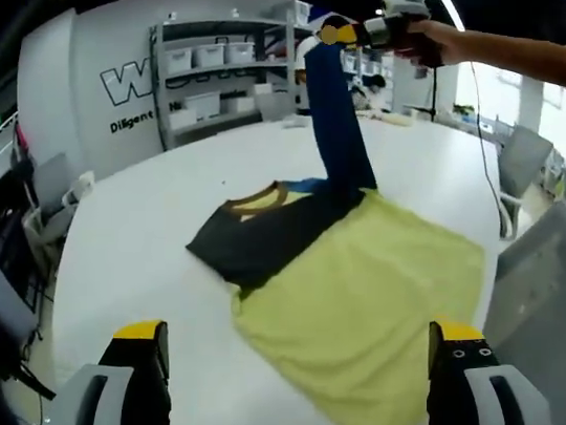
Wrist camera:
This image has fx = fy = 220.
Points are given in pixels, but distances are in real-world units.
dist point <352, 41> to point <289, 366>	44 cm.
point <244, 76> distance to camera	257 cm.
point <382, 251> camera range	30 cm.
